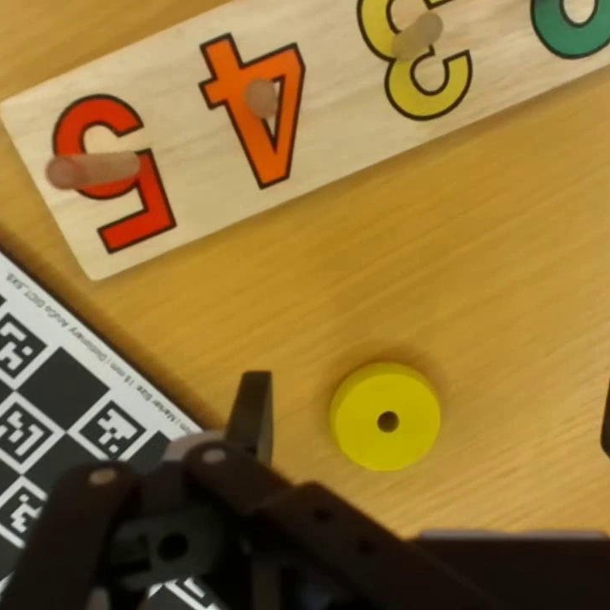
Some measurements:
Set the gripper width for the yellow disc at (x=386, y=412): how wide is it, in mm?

36 mm.

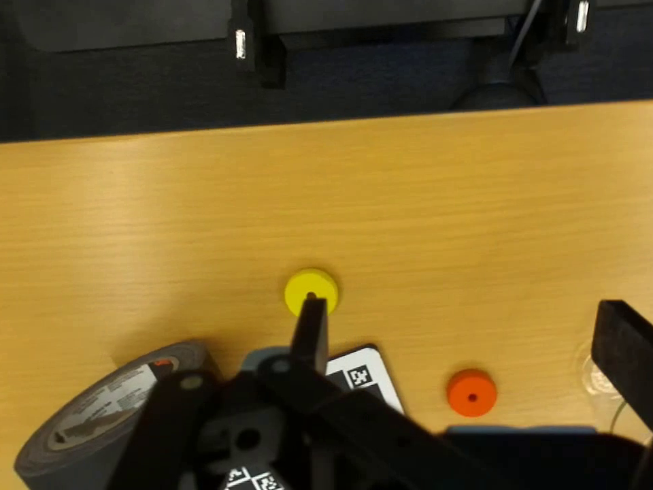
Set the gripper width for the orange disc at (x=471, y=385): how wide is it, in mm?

36 mm.

